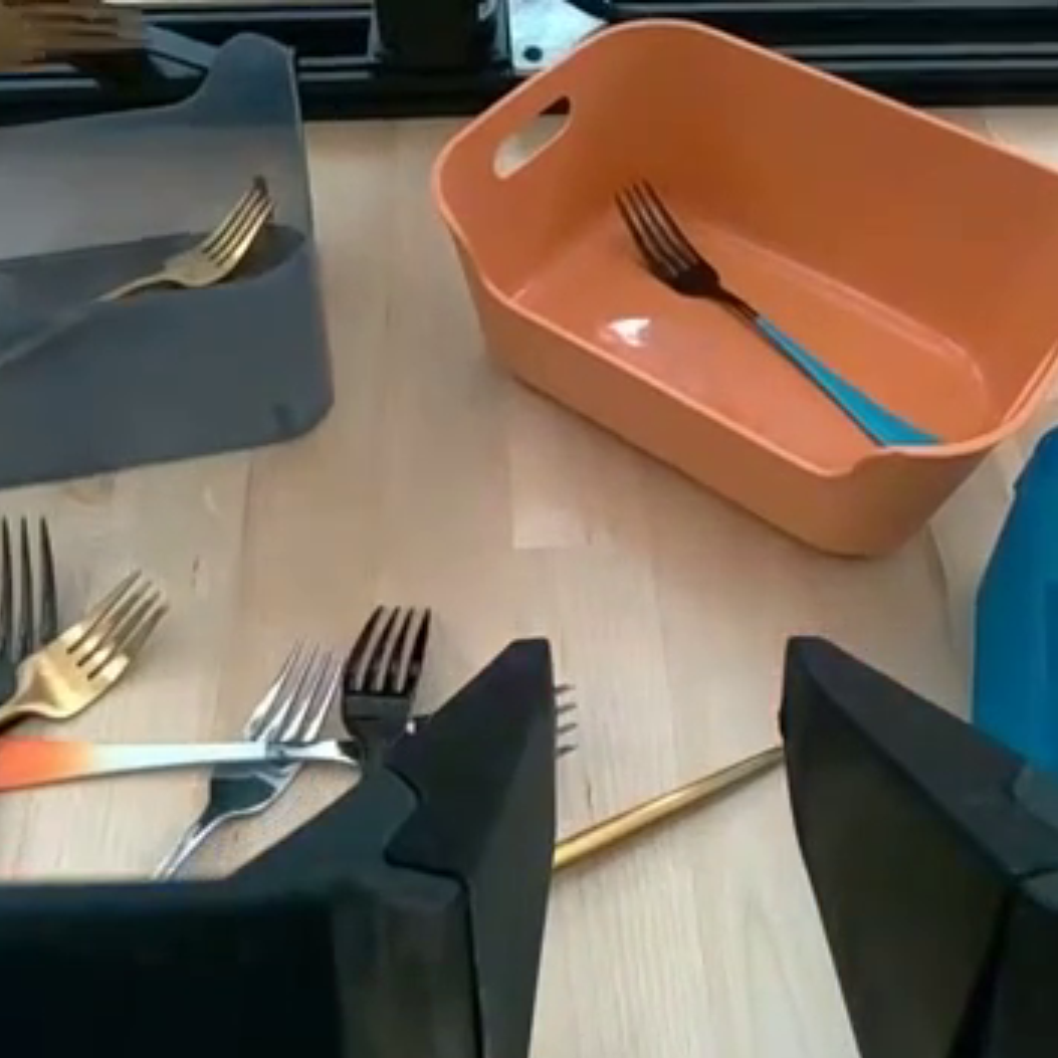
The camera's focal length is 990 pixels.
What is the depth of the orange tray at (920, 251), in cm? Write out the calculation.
Actual size: about 15.4 cm
Opposite edges: (646, 448), (851, 86)
Size in pixels = sqrt((851 - 646)^2 + (448 - 86)^2) = 416 px
Distance from the camera = focal length * actual size / size in pixels = 990 * 15.4 / 416 = 36.6 cm
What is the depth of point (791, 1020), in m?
0.256
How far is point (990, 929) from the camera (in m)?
0.064
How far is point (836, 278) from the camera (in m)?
0.401
